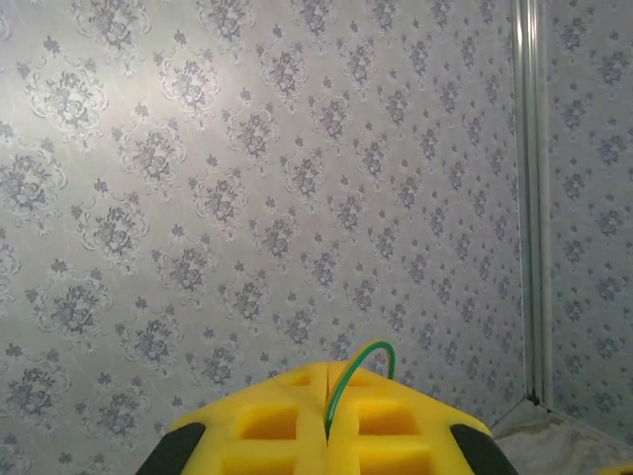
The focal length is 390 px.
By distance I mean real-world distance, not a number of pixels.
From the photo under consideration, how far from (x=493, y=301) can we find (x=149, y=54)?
71.6cm

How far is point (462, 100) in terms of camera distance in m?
0.643

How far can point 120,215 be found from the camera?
395 millimetres

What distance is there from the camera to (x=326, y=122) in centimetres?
51.0

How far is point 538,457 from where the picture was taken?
28.91 inches

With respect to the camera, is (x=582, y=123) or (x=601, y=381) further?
(x=601, y=381)

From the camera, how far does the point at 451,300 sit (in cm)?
70.2

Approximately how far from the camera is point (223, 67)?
0.429 m

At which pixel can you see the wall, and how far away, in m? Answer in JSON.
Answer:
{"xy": [198, 198], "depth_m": 0.435}

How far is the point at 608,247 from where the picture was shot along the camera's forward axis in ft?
2.279

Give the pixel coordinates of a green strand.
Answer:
(338, 387)

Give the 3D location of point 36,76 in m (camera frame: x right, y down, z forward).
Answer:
(-0.255, -0.144, 0.343)

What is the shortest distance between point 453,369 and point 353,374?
28.90 inches

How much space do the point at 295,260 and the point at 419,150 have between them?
0.269m

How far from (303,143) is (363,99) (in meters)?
0.116

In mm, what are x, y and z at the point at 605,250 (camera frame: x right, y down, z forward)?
(519, 23, 700)

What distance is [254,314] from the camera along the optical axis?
49.3 centimetres

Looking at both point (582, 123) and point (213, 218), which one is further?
point (582, 123)

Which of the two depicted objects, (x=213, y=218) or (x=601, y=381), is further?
(x=601, y=381)
